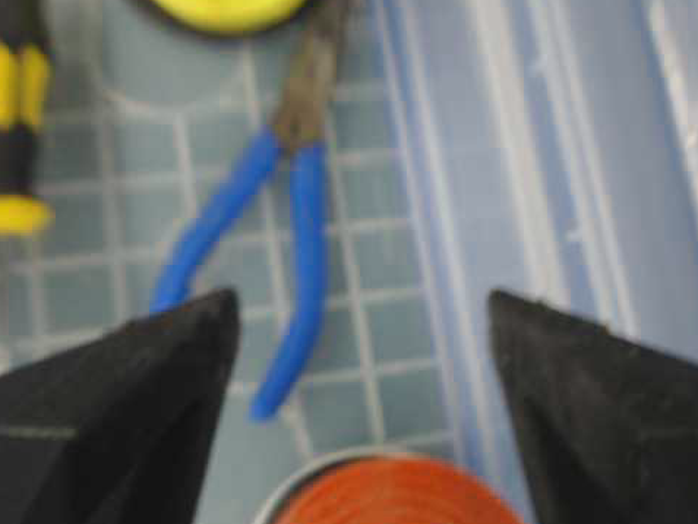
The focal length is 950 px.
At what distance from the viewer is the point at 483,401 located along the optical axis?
0.311 metres

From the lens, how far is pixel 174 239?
1.064 ft

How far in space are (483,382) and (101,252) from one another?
135 mm

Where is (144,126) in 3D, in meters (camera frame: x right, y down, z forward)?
(-0.072, -0.048, 0.337)

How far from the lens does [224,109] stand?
13.34 inches

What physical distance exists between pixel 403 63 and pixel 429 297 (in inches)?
3.45

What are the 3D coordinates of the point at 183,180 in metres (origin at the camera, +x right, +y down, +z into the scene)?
(-0.057, -0.028, 0.330)

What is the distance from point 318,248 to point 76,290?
0.081 m

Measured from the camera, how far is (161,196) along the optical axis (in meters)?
0.329

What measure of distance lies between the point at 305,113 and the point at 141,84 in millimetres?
61

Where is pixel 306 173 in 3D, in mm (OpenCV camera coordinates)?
(-14, -30, 325)

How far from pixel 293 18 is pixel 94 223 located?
0.336ft

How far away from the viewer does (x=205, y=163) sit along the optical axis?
13.09 inches

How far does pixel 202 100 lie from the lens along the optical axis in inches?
13.39

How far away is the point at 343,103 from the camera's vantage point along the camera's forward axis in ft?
1.120

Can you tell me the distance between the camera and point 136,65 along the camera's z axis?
34.5cm

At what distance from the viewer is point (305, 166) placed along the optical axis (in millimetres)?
326

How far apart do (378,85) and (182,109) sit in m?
0.070
